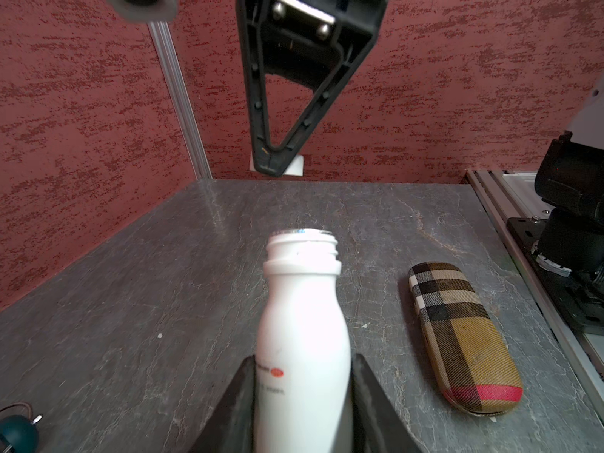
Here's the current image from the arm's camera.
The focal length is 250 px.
Question: i need the depth for the spot at pixel [89, 292]
Answer: about 15.4 inches

Question: How much more distant than the spot at pixel [307, 360] is the spot at pixel [249, 349]?
Answer: about 8.2 inches

Question: Of the spot at pixel [185, 433] and the spot at pixel [504, 319], which sits deeper in the scene?
Answer: the spot at pixel [504, 319]

Question: How far does the camera sit from the spot at pixel [455, 246]?
Answer: about 15.2 inches

Question: please estimate depth for the spot at pixel [495, 253]
Answer: about 14.4 inches

Question: What's the straight distance from the spot at pixel [185, 433] over to the spot at pixel [89, 292]?
Answer: about 11.4 inches

Question: How much is the distance from the spot at pixel [504, 319] to the spot at pixel [495, 253]?
Answer: about 4.6 inches

